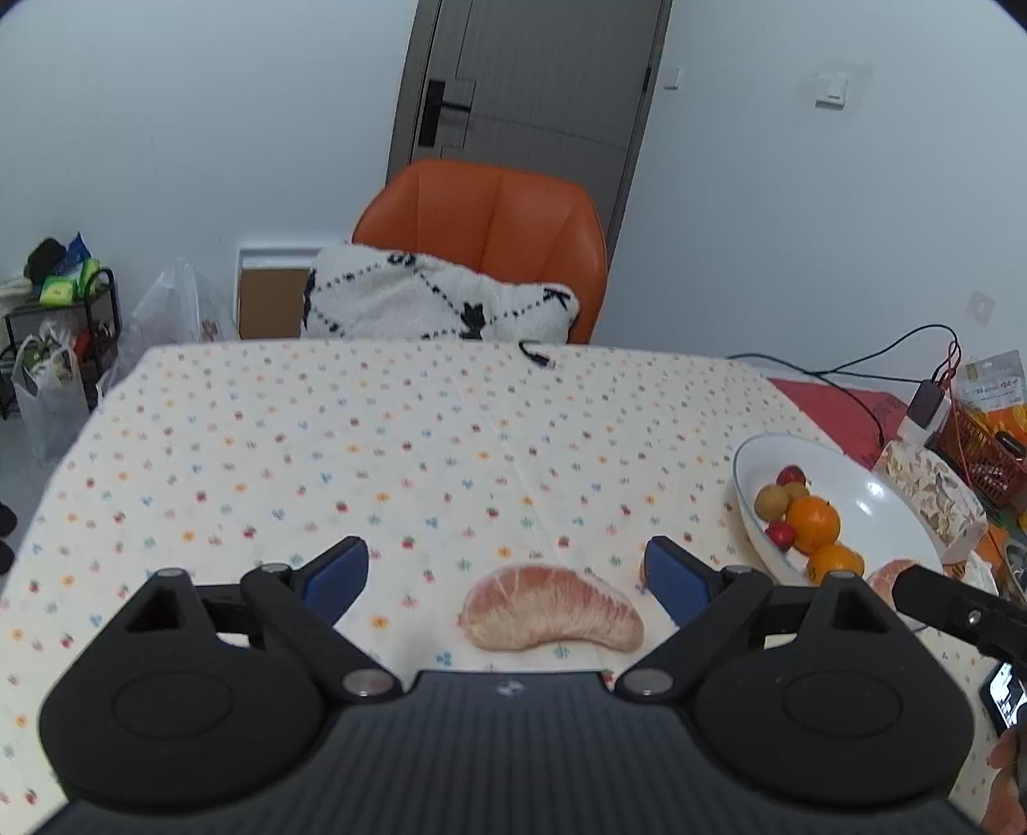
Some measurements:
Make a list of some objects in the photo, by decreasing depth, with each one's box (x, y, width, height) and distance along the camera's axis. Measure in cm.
cardboard box: [237, 268, 71, 71], 139.7 cm
gray door: [397, 0, 266, 238], 135.0 cm
white plastic bag: [98, 258, 141, 140], 115.8 cm
orange leather chair: [352, 159, 255, 185], 87.3 cm
black and white blanket: [301, 244, 279, 100], 75.0 cm
white bowl: [733, 434, 209, 152], 31.6 cm
brown kiwi fruit: [754, 484, 37, 38], 30.5 cm
orange fruit: [786, 496, 55, 60], 27.7 cm
red fruit: [765, 521, 32, 31], 27.3 cm
orange fruit: [806, 543, 59, 43], 24.3 cm

